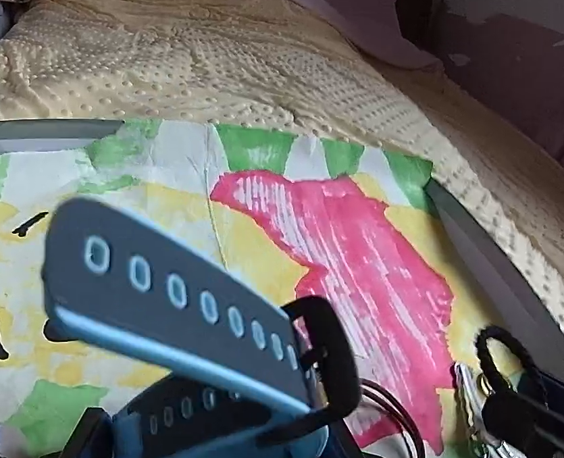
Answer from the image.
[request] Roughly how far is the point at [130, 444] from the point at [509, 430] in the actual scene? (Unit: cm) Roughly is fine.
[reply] About 14 cm apart.
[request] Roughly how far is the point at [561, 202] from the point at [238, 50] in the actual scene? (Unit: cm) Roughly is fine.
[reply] About 70 cm apart.
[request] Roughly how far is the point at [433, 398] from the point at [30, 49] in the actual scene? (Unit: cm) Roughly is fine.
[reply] About 64 cm apart.
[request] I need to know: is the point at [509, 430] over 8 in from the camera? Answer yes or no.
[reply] no
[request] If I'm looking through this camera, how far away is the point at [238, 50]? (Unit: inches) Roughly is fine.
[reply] Roughly 27 in from the viewpoint.
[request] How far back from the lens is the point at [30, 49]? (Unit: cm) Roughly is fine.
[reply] The point at [30, 49] sits about 49 cm away.
